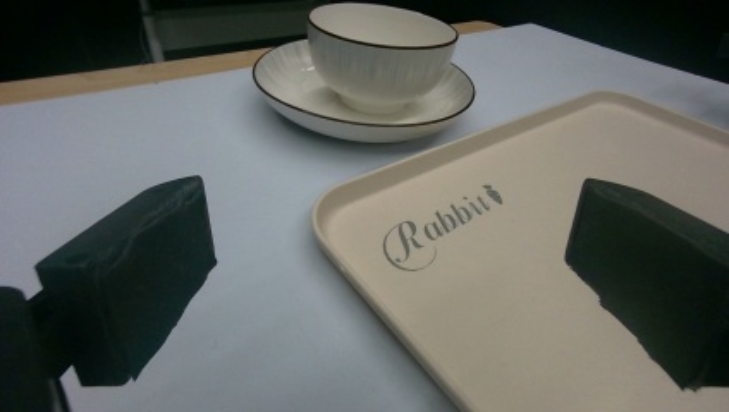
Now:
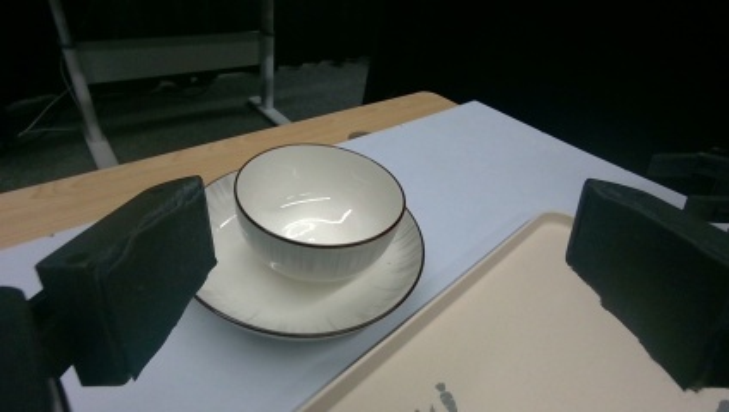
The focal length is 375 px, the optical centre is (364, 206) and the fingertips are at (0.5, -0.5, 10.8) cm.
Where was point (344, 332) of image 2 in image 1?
[400, 125]
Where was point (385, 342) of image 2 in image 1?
[433, 150]
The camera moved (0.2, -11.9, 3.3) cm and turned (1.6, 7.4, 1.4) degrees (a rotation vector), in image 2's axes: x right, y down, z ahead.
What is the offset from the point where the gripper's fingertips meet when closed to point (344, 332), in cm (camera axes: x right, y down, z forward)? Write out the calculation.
Same point in image 1: (400, 125)
Lens distortion: small
Corrected for the turn = (400, 125) rotated by (-1.6, -7.4, -1.4) degrees = (350, 136)
Parallax in y = 136 − 332 = -196 px
Pixels from centre = 136 − 206 = -70 px
Depth = (focal length × move down − pixels from centre × move ahead) ÷ parallax = (375 × (-11.9) − (-70) × 3.3) ÷ (-196) = (-4462.5 − (-231)) ÷ (-196) = -4231.5 ÷ (-196) = 21.6 cm
Right of the camera = (x − centre x) × depth ÷ focal length = (344 − 364) × 21.6 ÷ 375 = -1.2 cm
Down from the camera = (y − centre y) × depth ÷ focal length = (332 − 206) × 21.6 ÷ 375 = 7.3 cm
From the fingertips = (right, down, depth) − fingertips = (-1.2, 7.3, 21.6) − (0.5, -0.5, 10.8) = (-1.7, 7.8, 10.8) cm
Between the fingers? no
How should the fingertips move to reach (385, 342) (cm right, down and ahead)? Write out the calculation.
Same point in image 1: (433, 150)
Lens distortion: small
Corrected for the turn = (433, 150) rotated by (-1.6, -7.4, -1.4) degrees = (382, 160)
Parallax in y = 160 − 342 = -182 px
Pixels from centre = 160 − 206 = -46 px
Depth = (focal length × move down − pixels from centre × move ahead) ÷ parallax = (375 × (-11.9) − (-46) × 3.3) ÷ (-182) = (-4462.5 − (-151.8)) ÷ (-182) = -4310.7 ÷ (-182) = 23.7 cm
Right of the camera = (x − centre x) × depth ÷ focal length = (385 − 364) × 23.7 ÷ 375 = 1.3 cm
Down from the camera = (y − centre y) × depth ÷ focal length = (342 − 206) × 23.7 ÷ 375 = 8.6 cm
From the fingertips = (right, down, depth) − fingertips = (1.3, 8.6, 23.7) − (0.5, -0.5, 10.8) = (0.8, 9.1, 12.9) cm
Between the fingers? no
